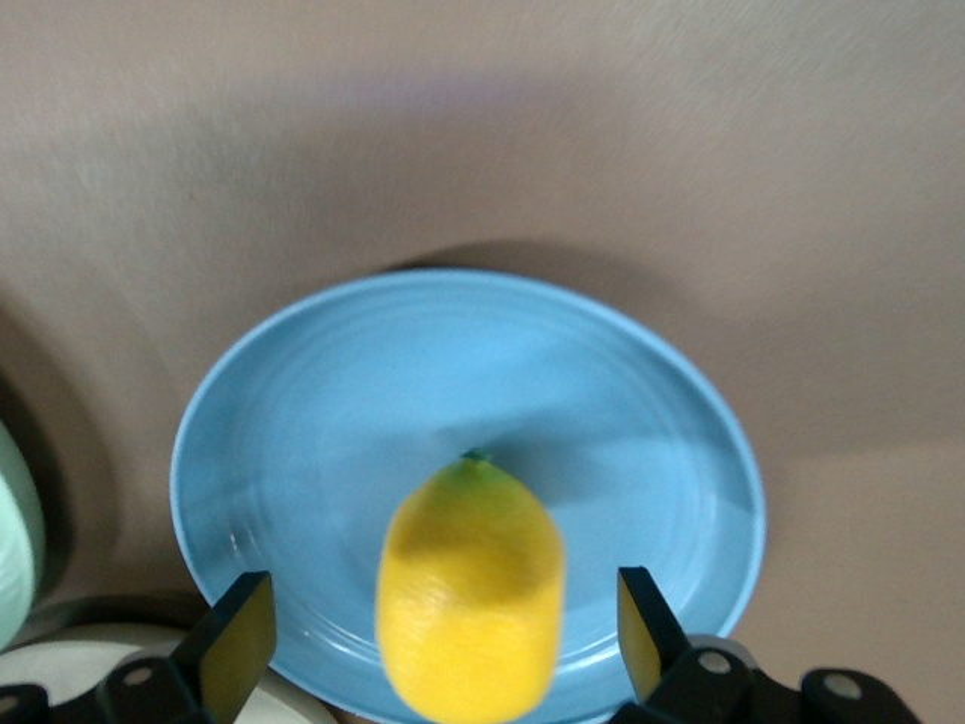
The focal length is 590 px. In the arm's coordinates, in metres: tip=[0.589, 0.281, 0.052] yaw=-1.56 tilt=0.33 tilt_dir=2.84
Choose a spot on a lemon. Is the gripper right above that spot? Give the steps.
Lemon: pixel (474, 561)
Going straight down, the gripper lands at: (448, 575)
Gap right in the image ≈ 0.007 m
Gap up in the image ≈ 0.003 m
Image right, in the arm's axes = (cos(yaw), sin(yaw)) = (cos(-1.56), sin(-1.56)) = (0.011, -1.000)
Image up, in the arm's axes = (-sin(yaw), cos(yaw)) = (1.000, 0.011)
Move = gap right · image right + gap up · image up = 0.007 · (0.011, -1.000) + 0.003 · (1.000, 0.011) = (0.003, -0.007) m
Goal = tip + move = (0.589, 0.281) + (0.003, -0.007) = (0.592, 0.274) m
Length of the move = √(0.003² + (-0.007)²) = 0.008 m
Lined up (within 0.02 m)? 0.008 < 0.02, so yes
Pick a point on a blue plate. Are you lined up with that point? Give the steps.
Blue plate: pixel (383, 376)
Going straight down, the gripper lands at: (448, 575)
Gap right in the image ≈ -0.028 m
Gap up in the image ≈ 0.037 m
Image right, in the arm's axes = (cos(yaw), sin(yaw)) = (cos(-1.56), sin(-1.56)) = (0.011, -1.000)
Image up, in the arm's axes = (-sin(yaw), cos(yaw)) = (1.000, 0.011)
Move = gap right · image right + gap up · image up = -0.028 · (0.011, -1.000) + 0.037 · (1.000, 0.011) = (0.037, 0.028) m
Goal = tip + move = (0.589, 0.281) + (0.037, 0.028) = (0.626, 0.309) m
Length of the move = √(0.037² + 0.028²) = 0.046 m
Lined up (within 0.02 m)? 0.046 ≥ 0.02, so no
